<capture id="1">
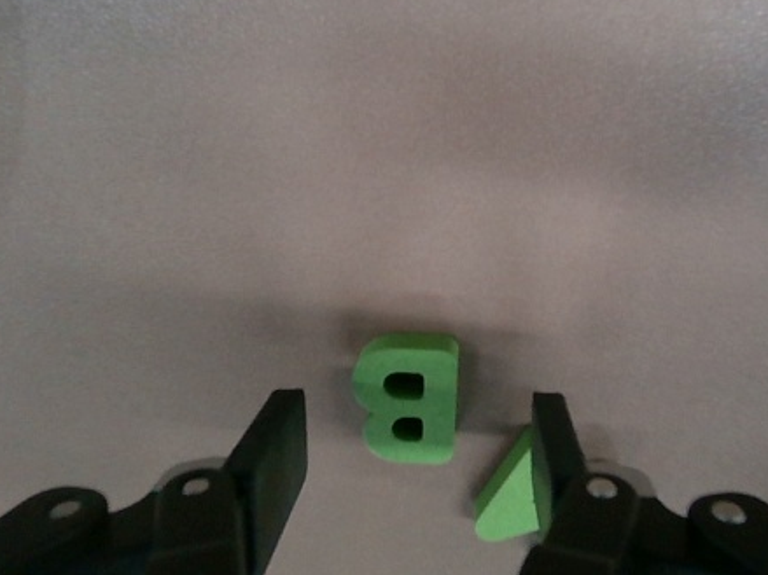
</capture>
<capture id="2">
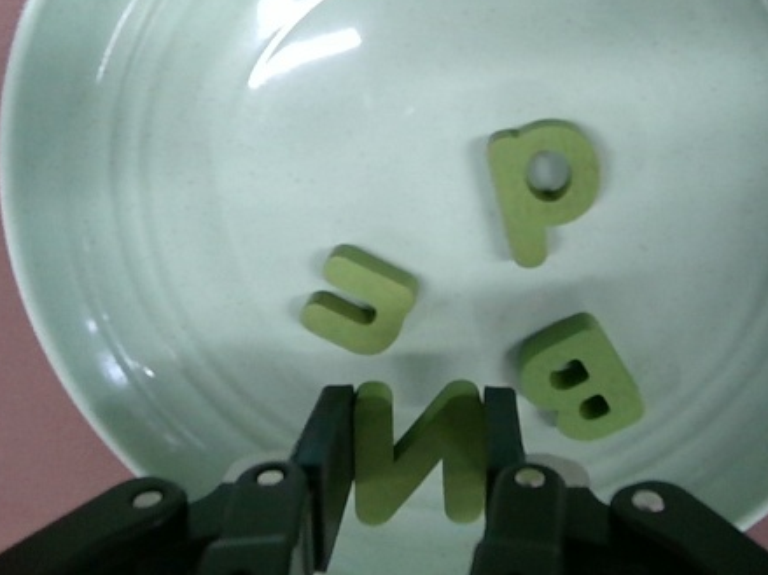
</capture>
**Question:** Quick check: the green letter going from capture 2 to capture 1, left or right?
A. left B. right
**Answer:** A.

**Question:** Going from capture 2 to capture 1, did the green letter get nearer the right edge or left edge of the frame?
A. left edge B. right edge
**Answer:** A.

